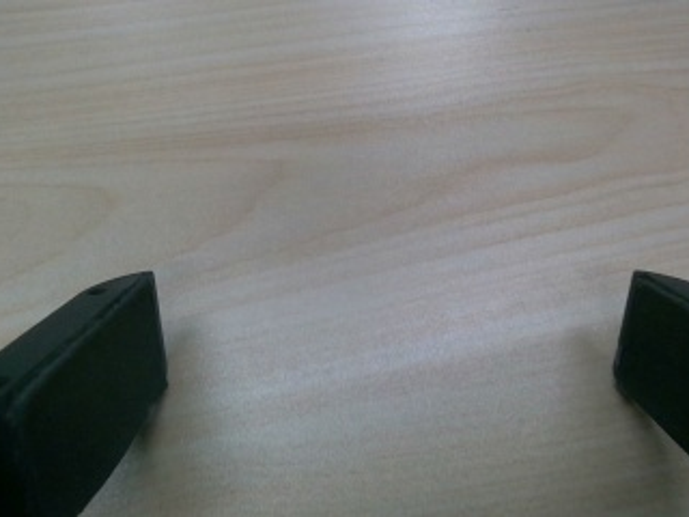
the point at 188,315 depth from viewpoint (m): 0.103
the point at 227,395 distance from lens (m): 0.096
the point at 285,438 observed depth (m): 0.092
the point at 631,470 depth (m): 0.091
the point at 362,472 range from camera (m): 0.090
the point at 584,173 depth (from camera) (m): 0.122
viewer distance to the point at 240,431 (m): 0.092
